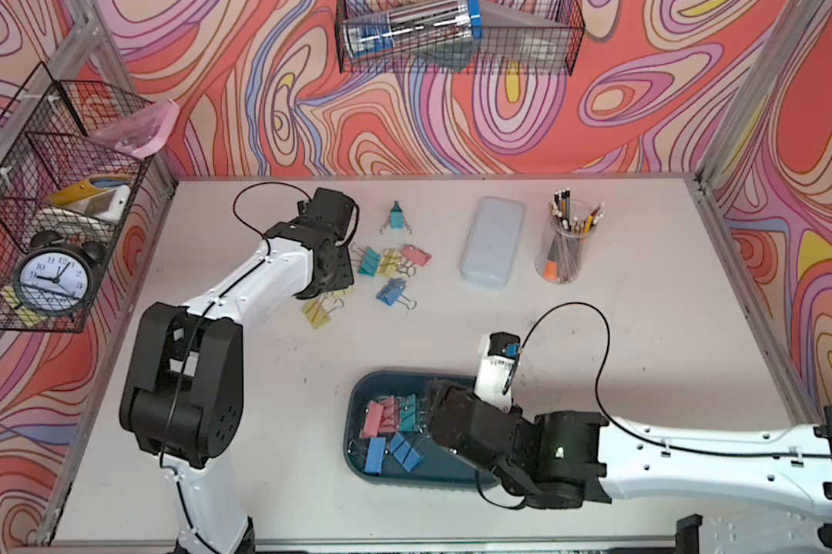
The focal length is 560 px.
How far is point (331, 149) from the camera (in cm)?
120.9
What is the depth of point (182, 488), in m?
0.55
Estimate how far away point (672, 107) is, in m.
1.14
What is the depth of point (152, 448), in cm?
52.6
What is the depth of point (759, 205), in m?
1.09
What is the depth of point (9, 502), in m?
0.78
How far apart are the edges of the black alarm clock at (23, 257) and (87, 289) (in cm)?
7.9
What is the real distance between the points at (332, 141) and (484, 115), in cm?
32.2
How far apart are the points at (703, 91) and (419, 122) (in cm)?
56.5
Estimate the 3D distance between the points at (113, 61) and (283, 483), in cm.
77.7
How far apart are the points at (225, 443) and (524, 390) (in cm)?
53.3
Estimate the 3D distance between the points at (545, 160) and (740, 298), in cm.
46.5
